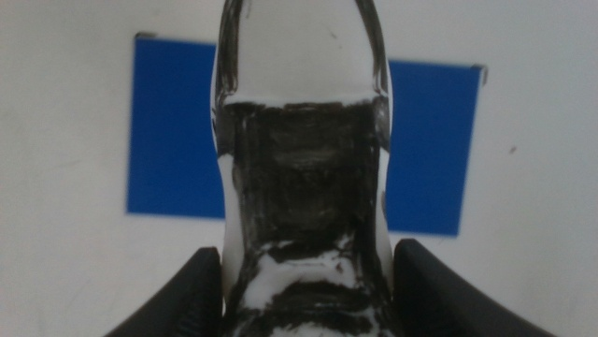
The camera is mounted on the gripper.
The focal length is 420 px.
Q1. distance the point at (250, 128) and the point at (90, 93)
Use inches. Tell me briefly.
A1. About 6.8 in, straight-line.

Q2. distance the point at (3, 134) and the point at (445, 125)
Use inches. Tell me briefly.
A2. About 9.8 in, straight-line.

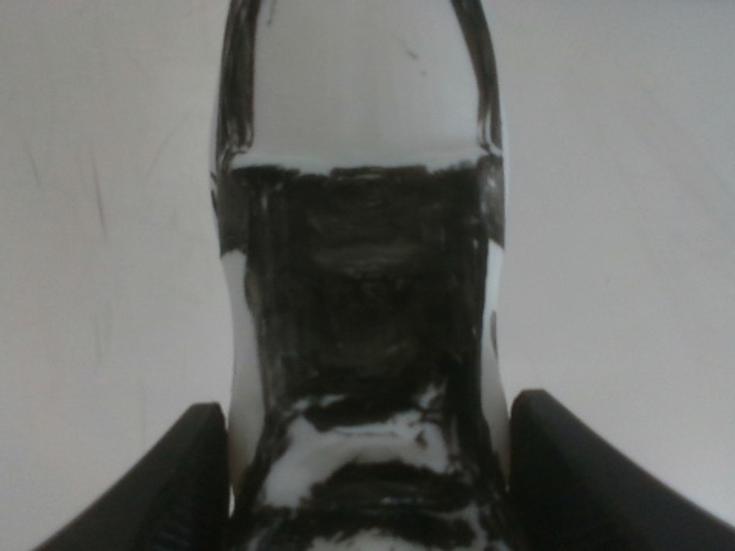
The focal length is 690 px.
Q3. distance the point at (483, 348) and the point at (581, 485)
Use inches. Tell me briefly.
A3. About 5.4 in, straight-line.

Q4. distance the point at (599, 401) and the point at (461, 175)
Use inches. Tell me briefly.
A4. About 6.0 in, straight-line.

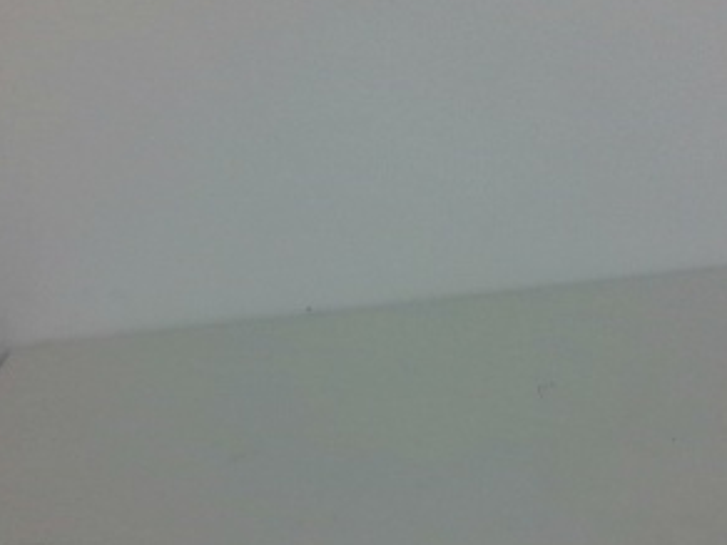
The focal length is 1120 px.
Q5. distance the point at (160, 13) and the point at (202, 115)
Use inches. Tell me briefly.
A5. About 2.2 in, straight-line.

Q6. distance the point at (598, 207) and the point at (718, 148)
Use inches. Tell me briefly.
A6. About 2.8 in, straight-line.

